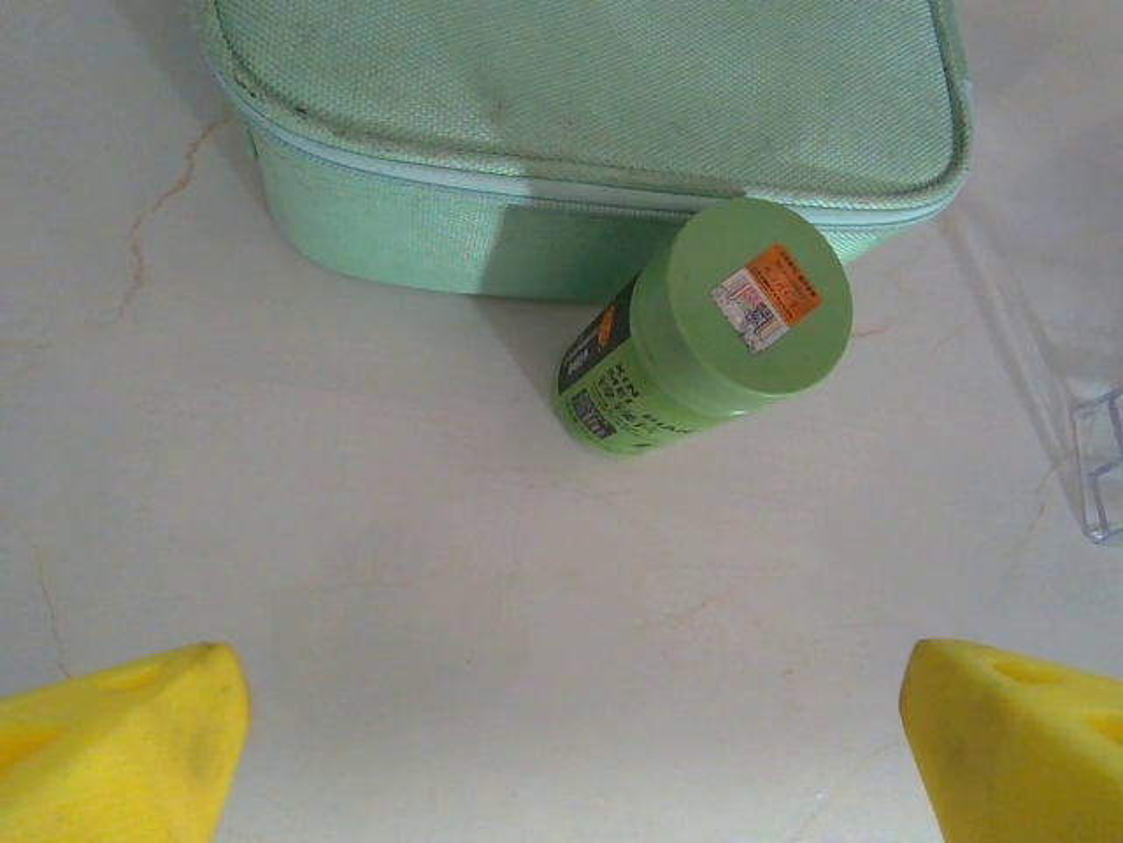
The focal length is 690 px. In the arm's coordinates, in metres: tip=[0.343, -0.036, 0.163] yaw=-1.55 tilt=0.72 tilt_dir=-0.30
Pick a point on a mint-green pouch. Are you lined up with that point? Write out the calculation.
Mint-green pouch: pixel (597, 123)
Going straight down, the gripper lands at: (456, 620)
Gap right in the picture: about 0.022 m
Gap up in the picture: about 0.126 m
Picture right, in the arm's axes = (cos(yaw), sin(yaw)) = (cos(-1.55), sin(-1.55)) = (0.021, -1.000)
Picture up, in the arm's axes = (-sin(yaw), cos(yaw)) = (1.000, 0.021)
Move = gap right * picture right + gap up * picture up = 0.022 * (0.021, -1.000) + 0.126 * (1.000, 0.021) = (0.126, -0.019) m
New position = tip + move = (0.343, -0.036) + (0.126, -0.019) = (0.469, -0.055) m
Distance to move = sqrt(0.126^2 + (-0.019)^2) = 0.127 m
Lined up (within 0.02 m)? 0.127 >= 0.02, so no
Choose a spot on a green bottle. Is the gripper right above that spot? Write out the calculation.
Green bottle: pixel (702, 334)
Going straight down, the gripper lands at: (456, 620)
Gap right in the picture: about 0.041 m
Gap up in the picture: about 0.066 m
Picture right, in the arm's axes = (cos(yaw), sin(yaw)) = (cos(-1.55), sin(-1.55)) = (0.021, -1.000)
Picture up, in the arm's axes = (-sin(yaw), cos(yaw)) = (1.000, 0.021)
Move = gap right * picture right + gap up * picture up = 0.041 * (0.021, -1.000) + 0.066 * (1.000, 0.021) = (0.067, -0.040) m
New position = tip + move = (0.343, -0.036) + (0.067, -0.040) = (0.410, -0.076) m
Distance to move = sqrt(0.067^2 + (-0.040)^2) = 0.078 m
Lined up (within 0.02 m)? 0.078 >= 0.02, so no
